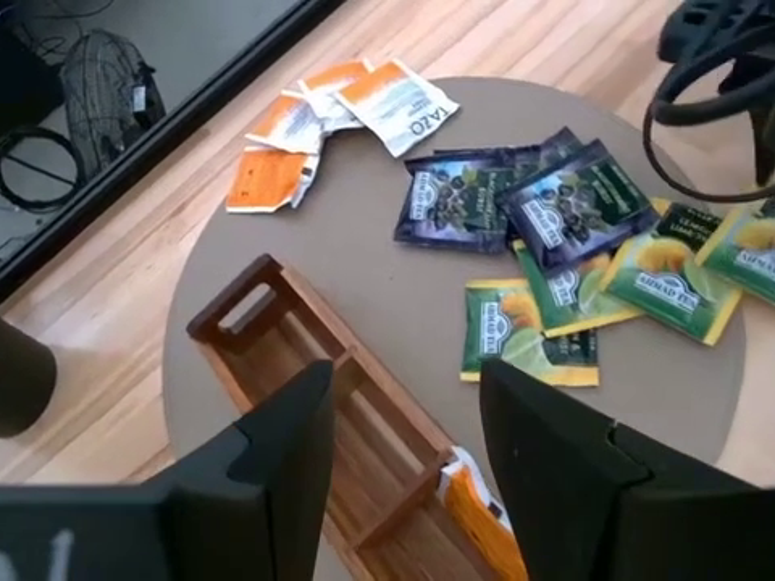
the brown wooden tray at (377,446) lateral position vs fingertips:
left: 0.002 meters
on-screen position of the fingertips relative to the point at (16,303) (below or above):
below
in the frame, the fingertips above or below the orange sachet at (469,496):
above
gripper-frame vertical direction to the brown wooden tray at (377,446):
down
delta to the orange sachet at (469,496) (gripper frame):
right: 0.038 meters, down: 0.111 meters, forward: 0.095 meters
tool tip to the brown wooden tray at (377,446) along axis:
0.164 meters
